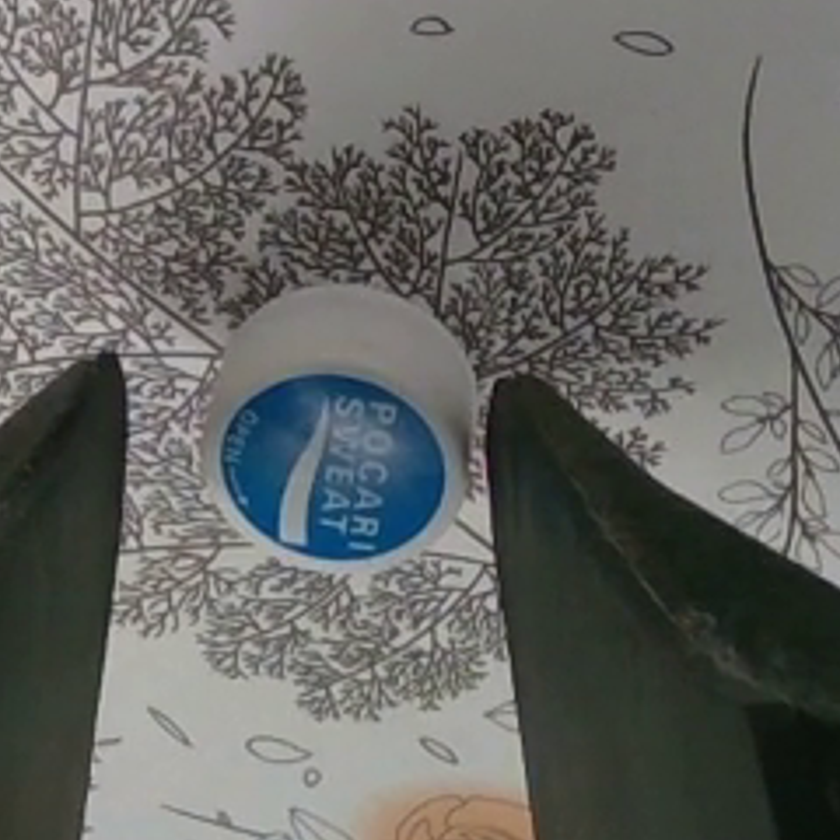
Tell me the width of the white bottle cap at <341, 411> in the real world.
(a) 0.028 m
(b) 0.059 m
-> (a) 0.028 m
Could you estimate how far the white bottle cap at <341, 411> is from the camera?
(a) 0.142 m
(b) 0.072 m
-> (a) 0.142 m
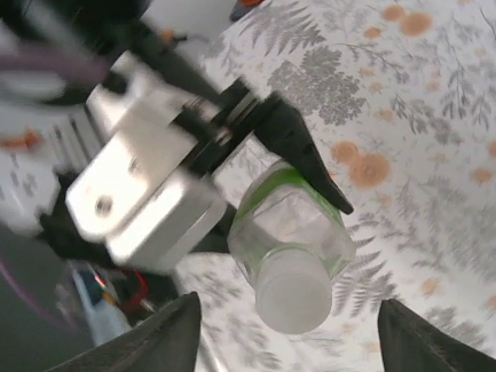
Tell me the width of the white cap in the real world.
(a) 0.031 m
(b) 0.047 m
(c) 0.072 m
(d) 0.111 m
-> (a) 0.031 m
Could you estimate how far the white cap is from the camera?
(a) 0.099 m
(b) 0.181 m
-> (b) 0.181 m
